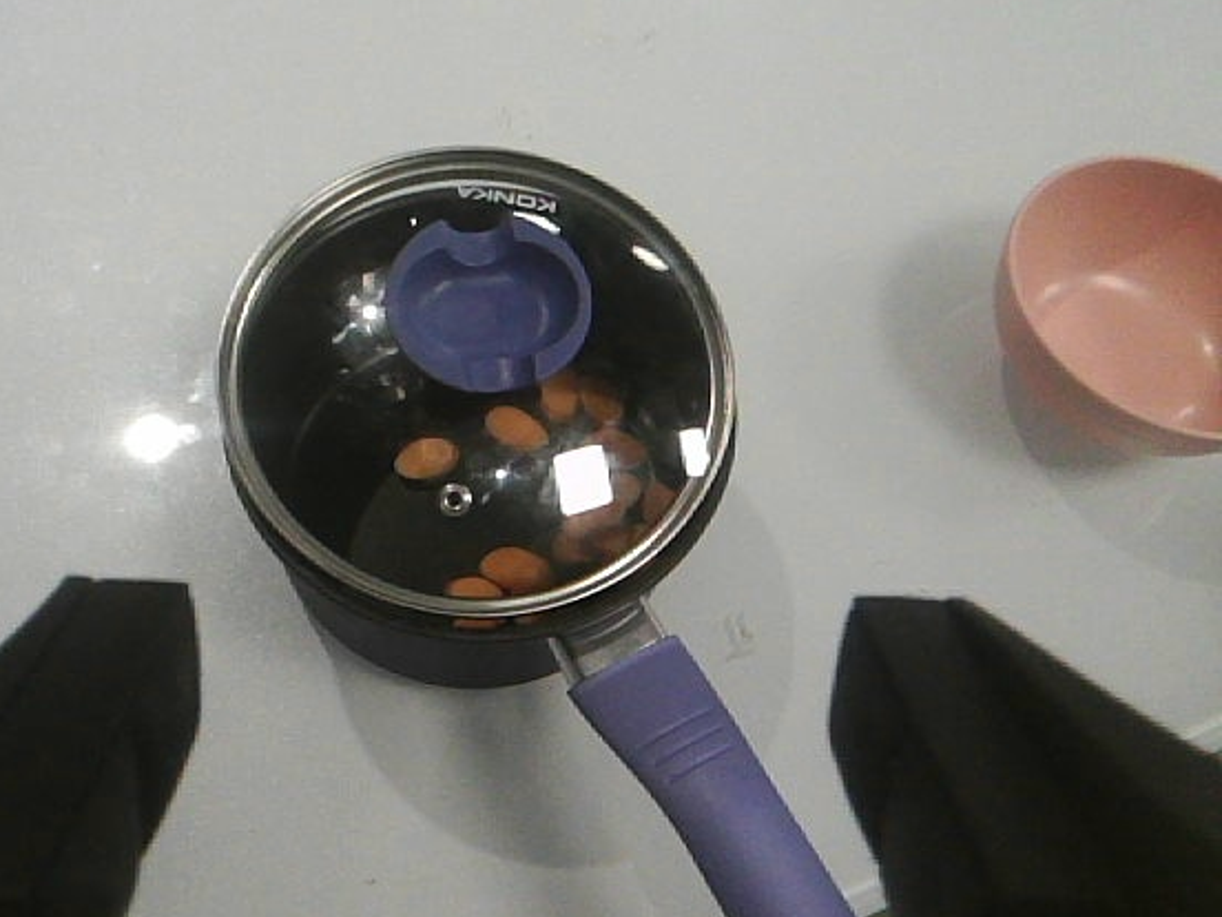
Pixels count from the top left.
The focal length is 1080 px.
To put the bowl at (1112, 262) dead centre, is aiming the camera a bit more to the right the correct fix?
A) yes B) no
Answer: A
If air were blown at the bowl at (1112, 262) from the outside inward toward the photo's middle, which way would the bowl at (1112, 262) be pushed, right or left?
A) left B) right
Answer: A
